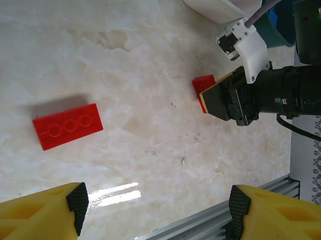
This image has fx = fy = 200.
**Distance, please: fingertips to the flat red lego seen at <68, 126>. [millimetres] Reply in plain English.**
The gap between the jaw tips and the flat red lego seen at <68, 126> is about 147 mm.

